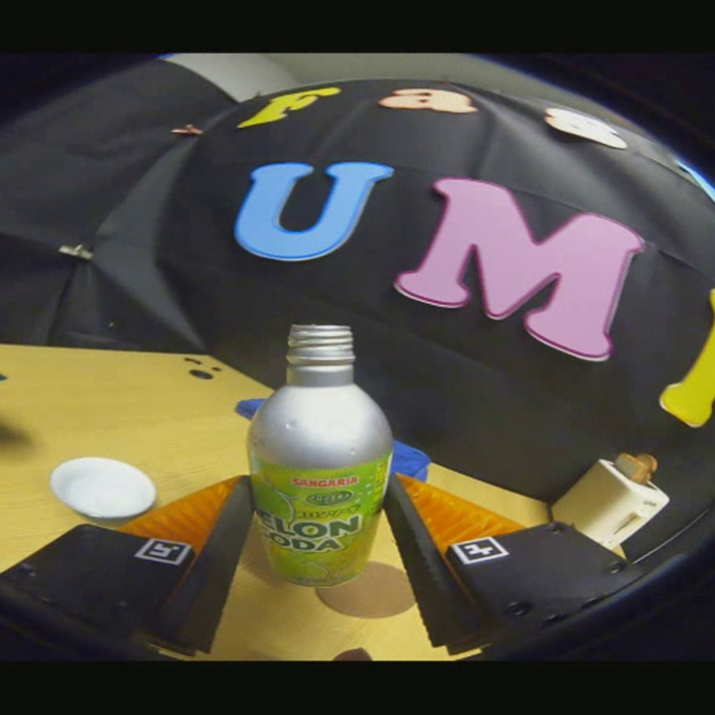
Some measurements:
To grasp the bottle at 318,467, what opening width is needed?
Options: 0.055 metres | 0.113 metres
0.055 metres
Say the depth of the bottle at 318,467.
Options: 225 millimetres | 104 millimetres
104 millimetres
